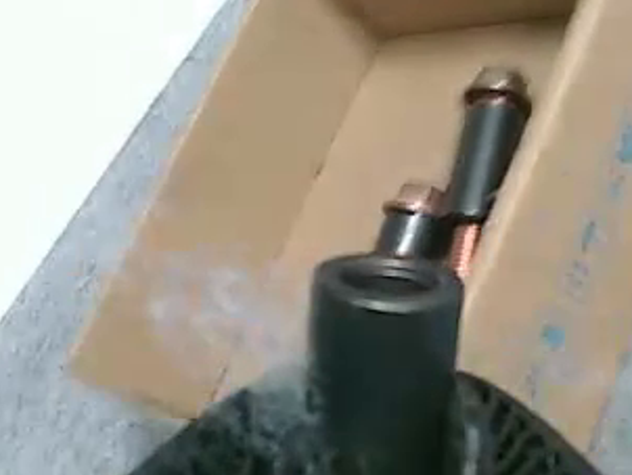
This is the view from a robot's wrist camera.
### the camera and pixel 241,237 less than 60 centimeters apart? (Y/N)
Y.

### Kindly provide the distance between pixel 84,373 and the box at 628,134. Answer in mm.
167 millimeters.

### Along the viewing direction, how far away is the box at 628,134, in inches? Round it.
8 inches.

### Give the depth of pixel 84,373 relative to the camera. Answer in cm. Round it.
28 centimeters.

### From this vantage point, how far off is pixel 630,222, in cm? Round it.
20 centimeters.

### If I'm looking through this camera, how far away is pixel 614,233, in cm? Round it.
19 centimeters.

